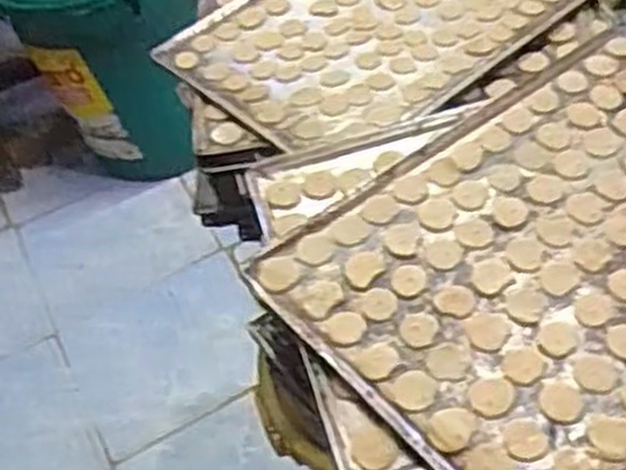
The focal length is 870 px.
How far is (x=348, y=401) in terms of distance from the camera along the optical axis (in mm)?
594

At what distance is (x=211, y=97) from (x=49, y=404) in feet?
3.849

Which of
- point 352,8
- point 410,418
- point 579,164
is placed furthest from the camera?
point 352,8

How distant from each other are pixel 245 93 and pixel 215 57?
0.275 feet

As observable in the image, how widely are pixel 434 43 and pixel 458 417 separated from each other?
55.7cm

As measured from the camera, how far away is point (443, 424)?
56.1 cm

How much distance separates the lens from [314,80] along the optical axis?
3.275 feet

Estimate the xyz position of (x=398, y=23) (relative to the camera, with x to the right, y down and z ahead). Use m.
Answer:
(0.104, -0.251, 1.043)

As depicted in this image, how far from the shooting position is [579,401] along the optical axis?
55.5 centimetres

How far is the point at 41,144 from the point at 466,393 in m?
2.148

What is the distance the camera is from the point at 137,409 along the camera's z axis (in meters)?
1.871

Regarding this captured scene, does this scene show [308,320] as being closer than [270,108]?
Yes

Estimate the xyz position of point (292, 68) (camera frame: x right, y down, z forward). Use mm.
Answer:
(-20, -189, 1023)

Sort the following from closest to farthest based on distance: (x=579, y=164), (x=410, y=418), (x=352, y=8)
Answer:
(x=410, y=418) → (x=579, y=164) → (x=352, y=8)

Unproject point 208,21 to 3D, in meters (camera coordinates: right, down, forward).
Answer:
(-0.121, -0.259, 1.108)

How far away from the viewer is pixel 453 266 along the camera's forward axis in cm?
65.8

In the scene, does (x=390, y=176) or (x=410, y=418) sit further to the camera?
(x=390, y=176)

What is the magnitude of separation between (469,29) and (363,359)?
1.771 ft

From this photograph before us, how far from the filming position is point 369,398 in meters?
0.587

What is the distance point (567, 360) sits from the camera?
0.579 metres

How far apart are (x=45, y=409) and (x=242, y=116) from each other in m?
1.204

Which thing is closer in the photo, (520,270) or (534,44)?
(520,270)

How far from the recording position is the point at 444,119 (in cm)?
77.6
